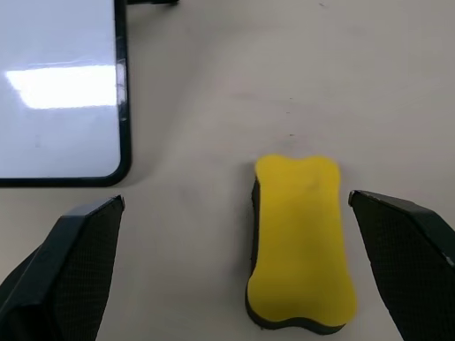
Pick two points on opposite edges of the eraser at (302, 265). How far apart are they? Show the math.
Real size: about 6.8 cm
Edges: (300, 327), (306, 157)
Apparent size = sqrt((306 - 300)^2 + (327 - 157)^2) = 170 px
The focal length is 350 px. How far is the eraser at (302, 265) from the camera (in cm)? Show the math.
Distance from the camera = focal length * real size / apparent size = 350 * 6.8 / 170 = 14.0 cm
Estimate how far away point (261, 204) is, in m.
0.144
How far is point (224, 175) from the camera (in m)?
0.167
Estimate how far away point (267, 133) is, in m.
0.175
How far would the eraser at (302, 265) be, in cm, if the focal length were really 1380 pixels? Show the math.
Distance from the camera = focal length * real size / apparent size = 1380 * 6.8 / 170 = 55.2 cm
